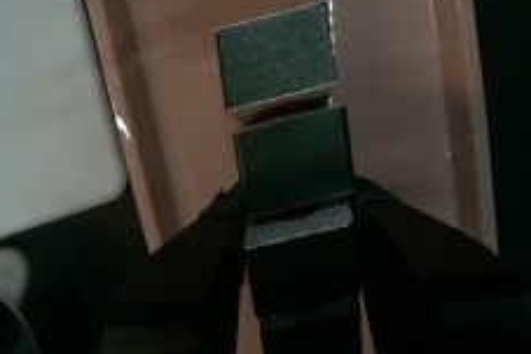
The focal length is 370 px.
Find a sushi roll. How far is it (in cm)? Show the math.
Location: (295, 160)
Edges: (241, 176), (350, 146)
Apparent size = sqrt((350 - 241)**2 + (176 - 146)**2) = 113 px
True size ~ 3.2 cm
Distance = focal length * true size / apparent size = 370 * 3.2 / 113 = 10.5 cm
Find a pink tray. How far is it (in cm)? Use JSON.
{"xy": [143, 66], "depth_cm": 16.2}
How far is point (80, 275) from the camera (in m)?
0.18
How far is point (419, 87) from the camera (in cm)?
16.4
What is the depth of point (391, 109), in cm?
16.6
